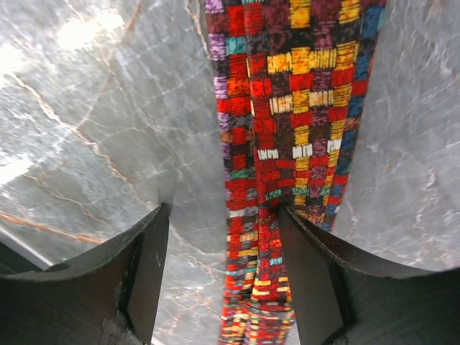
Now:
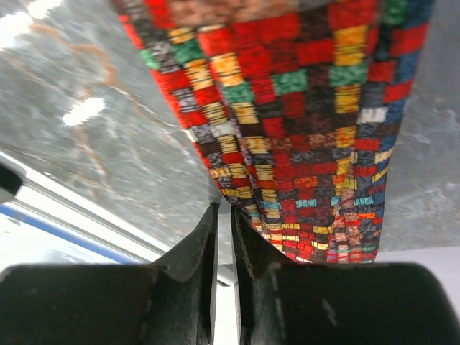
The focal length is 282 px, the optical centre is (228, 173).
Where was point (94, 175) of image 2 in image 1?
[168, 326]
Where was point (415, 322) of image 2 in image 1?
on the gripper
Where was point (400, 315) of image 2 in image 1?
on the gripper
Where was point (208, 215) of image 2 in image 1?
on the gripper
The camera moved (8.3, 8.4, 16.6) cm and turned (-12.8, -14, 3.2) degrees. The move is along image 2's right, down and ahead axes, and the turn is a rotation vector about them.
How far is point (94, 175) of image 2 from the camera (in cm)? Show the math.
Same point in image 1: (168, 326)
Lens distortion: small
With the camera's turn undone = (168, 326) rotated by (12.8, 14, -3.2) degrees = (246, 251)
Parallax in x = 246 − 94 = 152 px
Pixels from centre = 246 − 228 = 18 px
Depth = (focal length × move right − pixels from centre × move ahead) ÷ parallax = (282 × 8.3 − 18 × 16.6) ÷ 152 = (2340.6 − 298.8) ÷ 152 = 2041.8 ÷ 152 = 13.4 cm
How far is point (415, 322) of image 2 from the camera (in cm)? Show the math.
Same point in image 1: it moves with the camera, so can't triangulate
Depth by eye ≈ 3.0 cm
